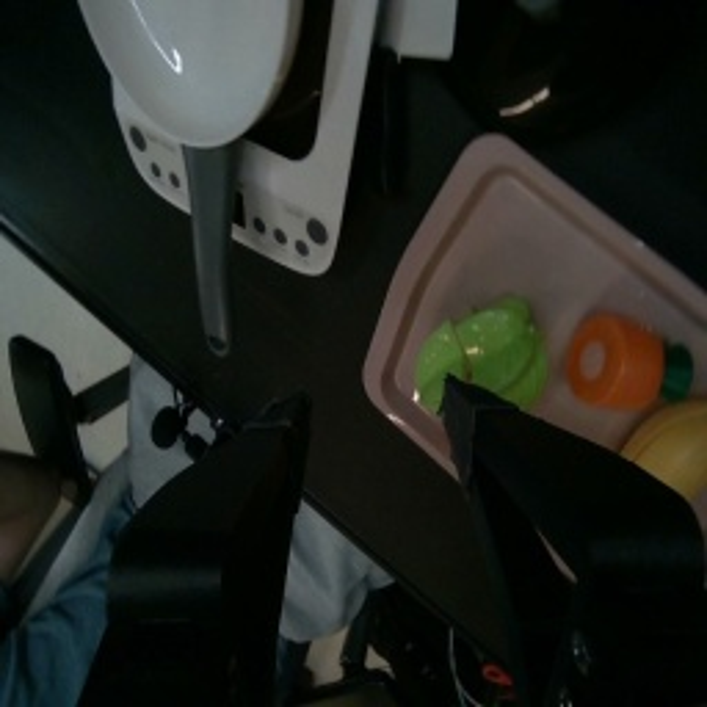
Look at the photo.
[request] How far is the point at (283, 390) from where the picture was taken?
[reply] 34.3 cm.
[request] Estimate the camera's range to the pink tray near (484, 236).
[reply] 24.5 cm.
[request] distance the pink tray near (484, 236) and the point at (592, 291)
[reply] 6.2 cm.
